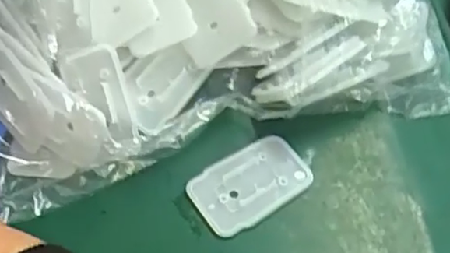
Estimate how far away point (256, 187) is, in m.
0.359
